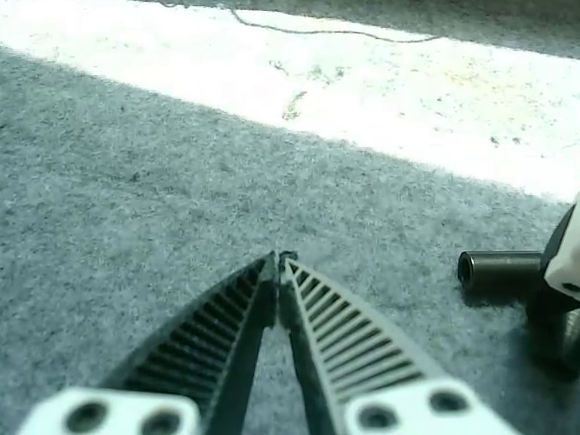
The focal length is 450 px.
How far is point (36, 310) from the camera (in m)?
0.194
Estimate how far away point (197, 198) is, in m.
0.231
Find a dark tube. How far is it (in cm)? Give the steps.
Pixel: (484, 272)
Edges: (499, 251), (499, 294)
Size in the image = 294 - 251 = 43 px
True size ≈ 1.9 cm
Distance = focal length × true size / size in the image = 450 × 1.9 / 43 = 19.9 cm
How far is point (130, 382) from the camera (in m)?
0.079
